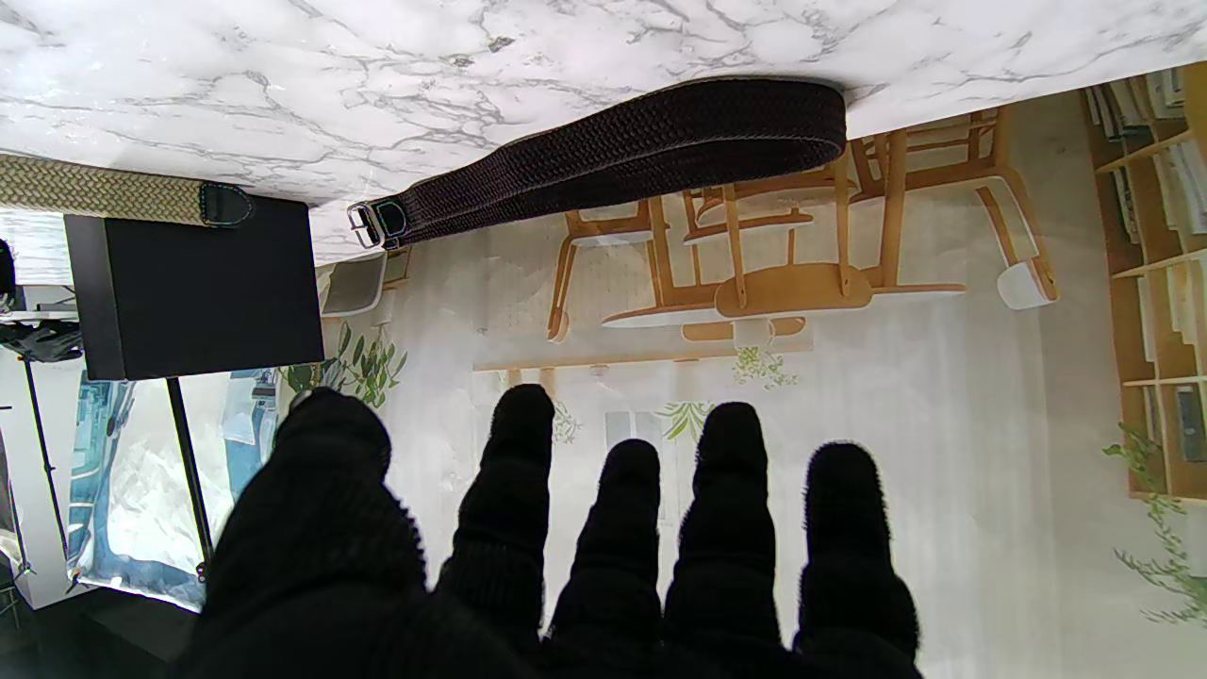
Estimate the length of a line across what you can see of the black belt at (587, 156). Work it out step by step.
True size ~ 35.3 cm
Endpoints: (398, 193), (844, 107)
Size in pixels = sqrt((844 - 398)**2 + (193 - 107)**2) = 454 px
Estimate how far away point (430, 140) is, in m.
0.347
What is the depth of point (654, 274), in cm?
69.5
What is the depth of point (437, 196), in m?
0.427
